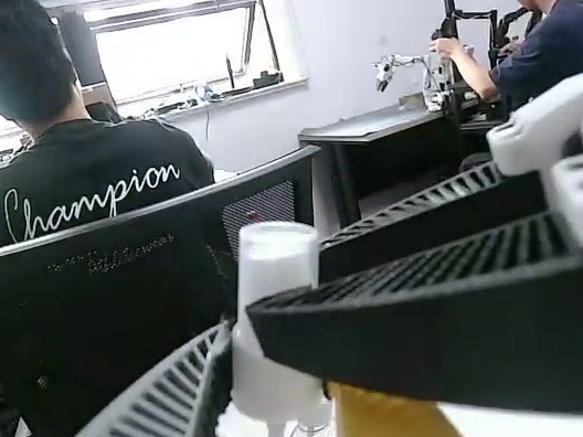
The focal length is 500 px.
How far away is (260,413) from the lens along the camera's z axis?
11.5cm

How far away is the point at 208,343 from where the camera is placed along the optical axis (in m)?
0.111

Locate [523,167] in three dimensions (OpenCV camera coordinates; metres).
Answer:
(0.046, -0.010, 0.100)

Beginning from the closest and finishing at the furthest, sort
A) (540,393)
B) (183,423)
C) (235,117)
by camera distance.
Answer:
1. (540,393)
2. (183,423)
3. (235,117)

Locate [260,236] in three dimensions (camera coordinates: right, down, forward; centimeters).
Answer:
(-0.7, 0.4, 11.5)

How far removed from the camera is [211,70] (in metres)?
2.294

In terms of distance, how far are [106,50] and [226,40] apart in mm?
529

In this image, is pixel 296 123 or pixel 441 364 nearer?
pixel 441 364

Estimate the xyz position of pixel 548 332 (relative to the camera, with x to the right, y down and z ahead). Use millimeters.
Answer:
(28, 13, 56)

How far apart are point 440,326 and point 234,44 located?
2.395 meters

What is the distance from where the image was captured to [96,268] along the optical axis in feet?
1.911

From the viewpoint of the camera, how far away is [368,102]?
8.521 feet

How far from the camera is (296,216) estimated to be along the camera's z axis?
659 mm

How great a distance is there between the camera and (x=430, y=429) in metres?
0.083

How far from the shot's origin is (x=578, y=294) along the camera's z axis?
54mm

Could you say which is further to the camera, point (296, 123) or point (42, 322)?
point (296, 123)

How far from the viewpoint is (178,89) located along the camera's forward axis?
2241mm

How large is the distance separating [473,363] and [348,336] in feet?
0.064

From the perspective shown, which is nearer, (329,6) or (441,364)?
(441,364)

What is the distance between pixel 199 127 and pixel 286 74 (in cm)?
51.6

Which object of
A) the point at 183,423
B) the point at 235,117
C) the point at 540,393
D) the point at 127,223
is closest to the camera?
the point at 540,393

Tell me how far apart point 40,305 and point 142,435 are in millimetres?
562

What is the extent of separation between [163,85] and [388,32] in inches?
46.08
